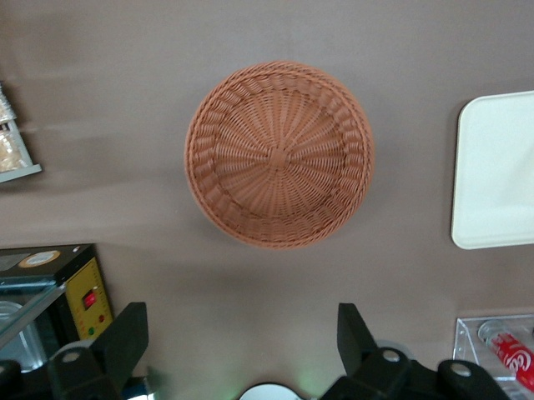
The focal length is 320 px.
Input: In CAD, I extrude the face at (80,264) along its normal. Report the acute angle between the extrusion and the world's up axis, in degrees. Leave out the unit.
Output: 88
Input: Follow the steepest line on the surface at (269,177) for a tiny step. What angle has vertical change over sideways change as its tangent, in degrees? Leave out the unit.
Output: 0
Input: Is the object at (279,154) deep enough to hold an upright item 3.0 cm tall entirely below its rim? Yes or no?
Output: Yes.
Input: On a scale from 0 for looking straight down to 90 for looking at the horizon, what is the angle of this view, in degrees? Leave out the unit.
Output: 18
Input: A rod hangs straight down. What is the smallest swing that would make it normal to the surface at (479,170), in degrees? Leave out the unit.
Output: 0
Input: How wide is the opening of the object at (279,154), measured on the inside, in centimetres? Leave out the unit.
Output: 27.3
